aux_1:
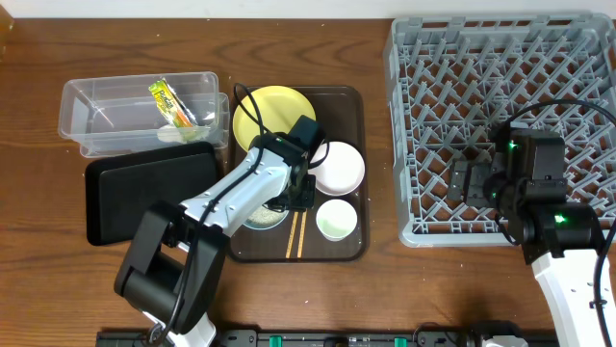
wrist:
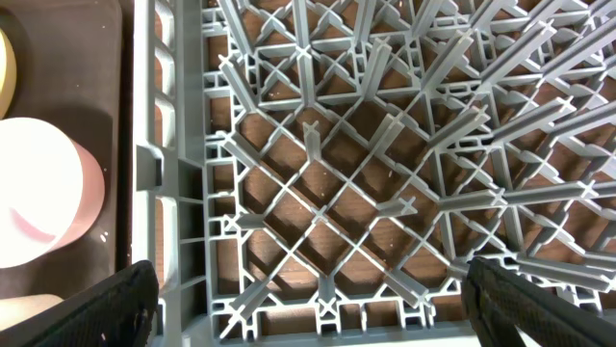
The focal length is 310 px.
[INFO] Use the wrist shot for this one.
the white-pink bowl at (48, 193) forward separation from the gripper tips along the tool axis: 18 cm
